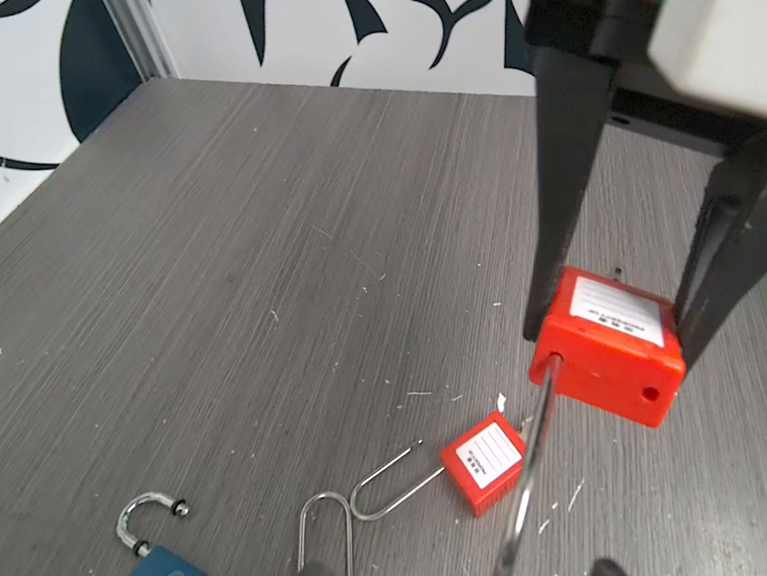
Q1. If the image is split into two equal columns numbered 0 and 1 from the left, which holds the red padlock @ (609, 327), column 1 or column 0?
A1. column 1

Q2. Going by the picture, should the red padlock be shifted left or right to make it more off-centre?
A2. right

